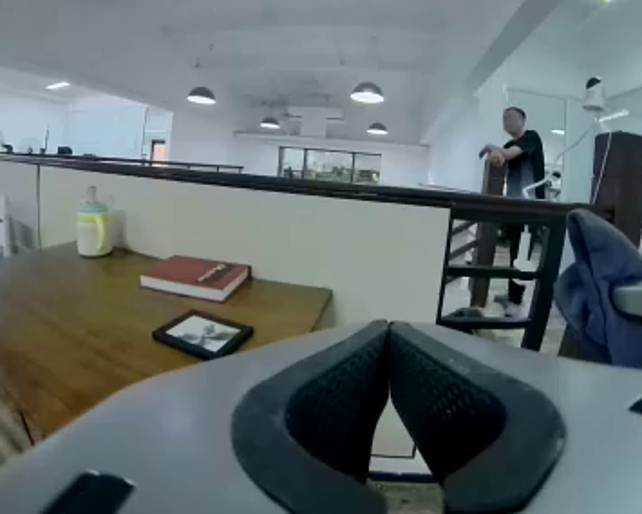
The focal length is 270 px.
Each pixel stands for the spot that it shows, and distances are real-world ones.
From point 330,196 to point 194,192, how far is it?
1.367ft

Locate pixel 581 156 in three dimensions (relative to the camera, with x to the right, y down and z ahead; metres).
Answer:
(3.400, -1.157, 2.379)

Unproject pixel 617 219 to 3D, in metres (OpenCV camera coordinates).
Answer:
(0.919, -0.057, 0.545)

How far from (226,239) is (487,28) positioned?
244.9cm

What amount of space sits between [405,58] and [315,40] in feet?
5.416

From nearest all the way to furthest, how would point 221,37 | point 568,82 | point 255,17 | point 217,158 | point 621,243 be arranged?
point 621,243 < point 568,82 < point 255,17 < point 221,37 < point 217,158

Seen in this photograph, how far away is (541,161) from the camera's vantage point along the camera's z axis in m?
1.676

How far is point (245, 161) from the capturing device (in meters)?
5.250

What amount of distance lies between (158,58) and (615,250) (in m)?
6.234

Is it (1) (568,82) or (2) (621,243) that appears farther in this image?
(1) (568,82)

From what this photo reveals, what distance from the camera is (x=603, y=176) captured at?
23.09 inches

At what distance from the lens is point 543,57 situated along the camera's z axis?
212.3cm

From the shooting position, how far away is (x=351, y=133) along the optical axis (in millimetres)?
4625

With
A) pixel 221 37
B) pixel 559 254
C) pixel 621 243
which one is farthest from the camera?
pixel 221 37

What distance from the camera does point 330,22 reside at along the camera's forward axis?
3186mm

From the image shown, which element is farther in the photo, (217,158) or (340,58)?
(217,158)

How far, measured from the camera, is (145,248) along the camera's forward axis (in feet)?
2.948

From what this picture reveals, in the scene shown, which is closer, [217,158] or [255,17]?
[255,17]

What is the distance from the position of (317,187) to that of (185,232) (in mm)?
444

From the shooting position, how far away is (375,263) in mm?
711

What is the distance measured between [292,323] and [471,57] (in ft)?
9.241

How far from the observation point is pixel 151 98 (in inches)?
173.63

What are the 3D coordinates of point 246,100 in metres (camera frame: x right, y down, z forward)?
(-1.632, -3.062, 4.947)
